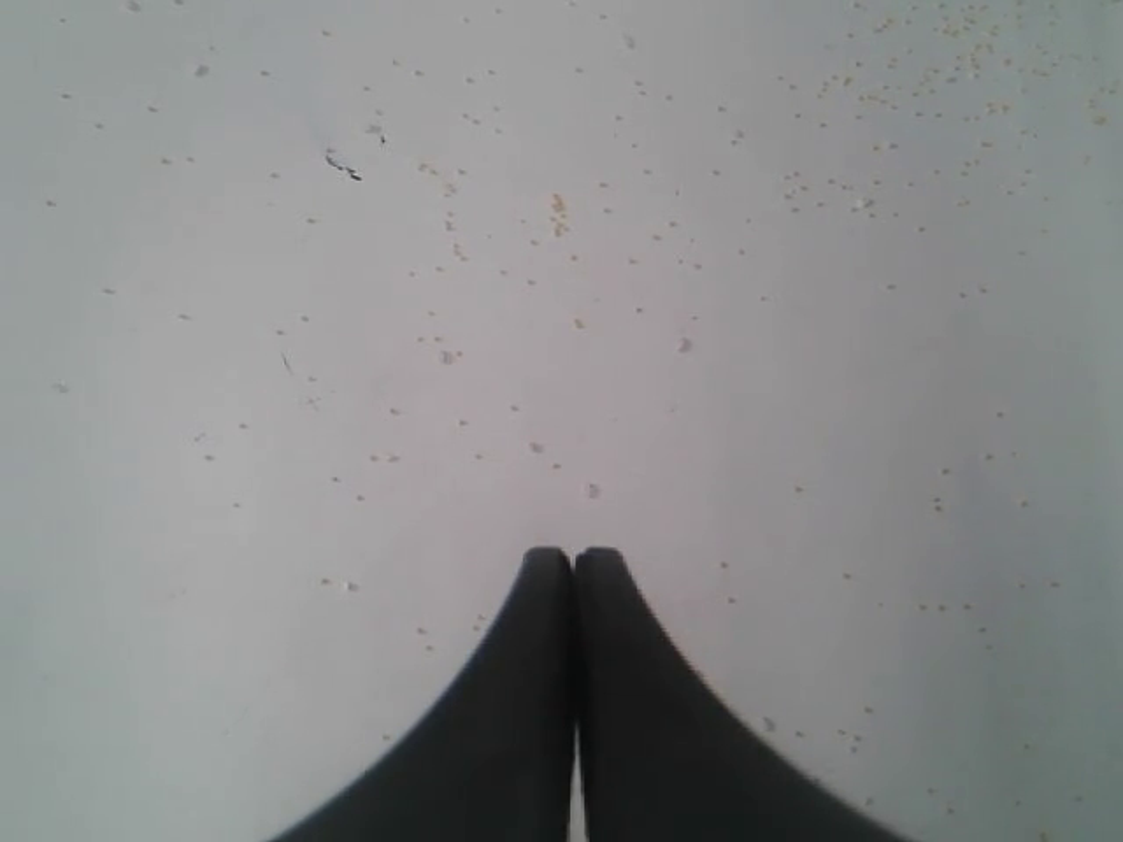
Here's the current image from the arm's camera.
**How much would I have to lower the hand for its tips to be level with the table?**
16.1 centimetres

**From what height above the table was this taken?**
28.4 centimetres

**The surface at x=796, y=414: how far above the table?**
0.0 centimetres

